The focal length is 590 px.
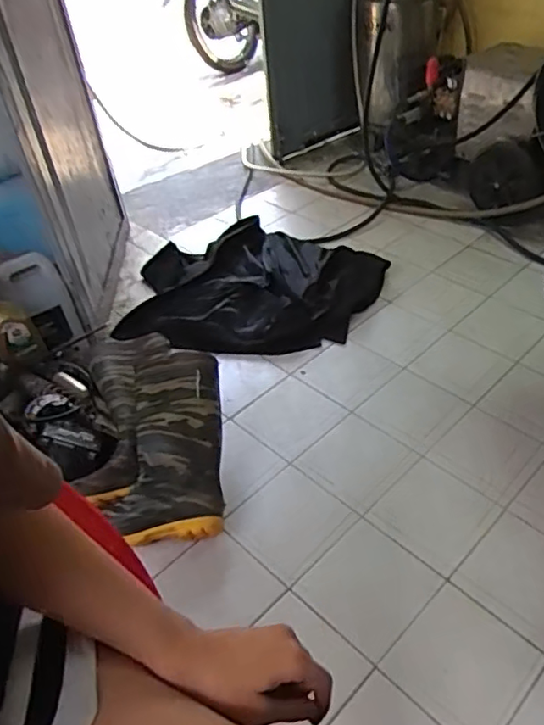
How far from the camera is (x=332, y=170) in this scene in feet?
7.604

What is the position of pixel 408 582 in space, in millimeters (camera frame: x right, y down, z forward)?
(241, 386, 1016)

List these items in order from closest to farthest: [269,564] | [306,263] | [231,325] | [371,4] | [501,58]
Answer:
1. [269,564]
2. [231,325]
3. [306,263]
4. [501,58]
5. [371,4]

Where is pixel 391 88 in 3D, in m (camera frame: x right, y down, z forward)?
(0.505, -1.143, 2.464)

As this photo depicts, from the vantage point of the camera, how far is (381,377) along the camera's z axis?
4.661ft

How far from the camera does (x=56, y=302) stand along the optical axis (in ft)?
4.731

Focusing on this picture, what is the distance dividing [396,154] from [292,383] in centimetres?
126.7

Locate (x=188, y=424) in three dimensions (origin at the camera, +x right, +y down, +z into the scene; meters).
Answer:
(-0.157, 0.120, 1.170)

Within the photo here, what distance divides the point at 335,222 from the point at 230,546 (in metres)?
1.265

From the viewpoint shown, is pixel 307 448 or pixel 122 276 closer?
pixel 307 448

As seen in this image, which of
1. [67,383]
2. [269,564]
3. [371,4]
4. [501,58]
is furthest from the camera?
[371,4]

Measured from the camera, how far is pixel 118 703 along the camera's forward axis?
0.421 meters

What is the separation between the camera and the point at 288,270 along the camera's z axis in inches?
67.71

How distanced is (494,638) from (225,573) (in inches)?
18.51

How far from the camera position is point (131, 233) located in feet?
6.636

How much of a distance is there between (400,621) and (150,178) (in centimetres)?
229.6

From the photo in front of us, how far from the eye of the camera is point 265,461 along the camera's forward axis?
125.2 centimetres

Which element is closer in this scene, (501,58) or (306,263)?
(306,263)

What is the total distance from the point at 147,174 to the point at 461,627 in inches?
95.16

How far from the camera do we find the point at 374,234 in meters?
1.919

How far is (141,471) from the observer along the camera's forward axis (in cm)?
113.1

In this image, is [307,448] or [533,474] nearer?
[533,474]

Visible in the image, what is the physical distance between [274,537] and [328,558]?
111 mm
